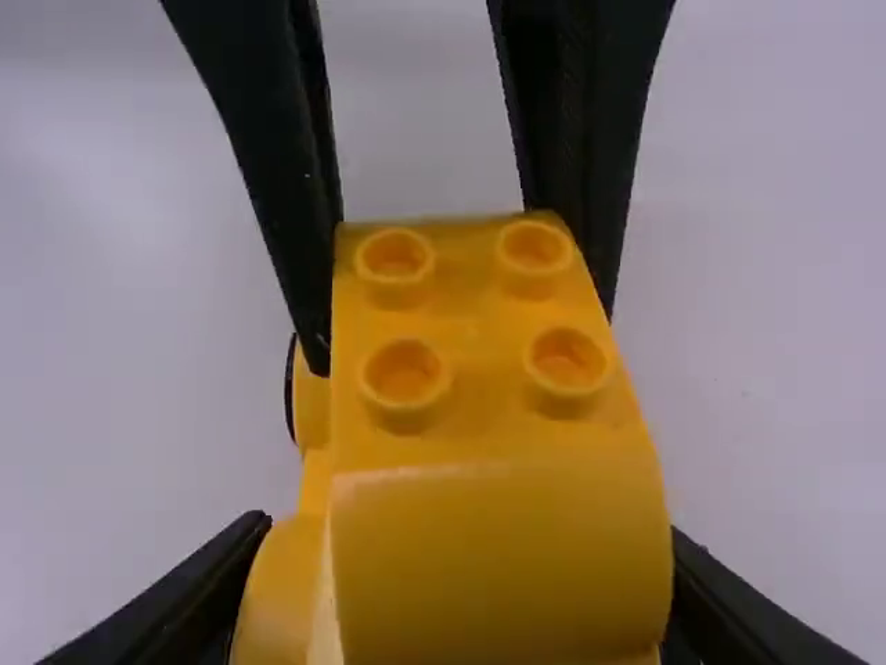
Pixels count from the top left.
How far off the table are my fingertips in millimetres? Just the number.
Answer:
17
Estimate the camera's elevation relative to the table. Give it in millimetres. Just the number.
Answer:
114
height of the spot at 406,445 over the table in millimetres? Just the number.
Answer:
60
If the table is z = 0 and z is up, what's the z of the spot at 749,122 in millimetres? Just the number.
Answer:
0
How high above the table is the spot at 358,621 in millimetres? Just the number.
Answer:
50
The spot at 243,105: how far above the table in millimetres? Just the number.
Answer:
79
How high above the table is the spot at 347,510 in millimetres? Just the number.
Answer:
58
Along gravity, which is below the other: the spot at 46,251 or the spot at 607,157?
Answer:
spot at 46,251
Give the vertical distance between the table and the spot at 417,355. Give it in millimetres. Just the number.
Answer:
61
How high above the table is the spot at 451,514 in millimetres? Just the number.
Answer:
58
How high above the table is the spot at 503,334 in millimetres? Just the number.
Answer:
60
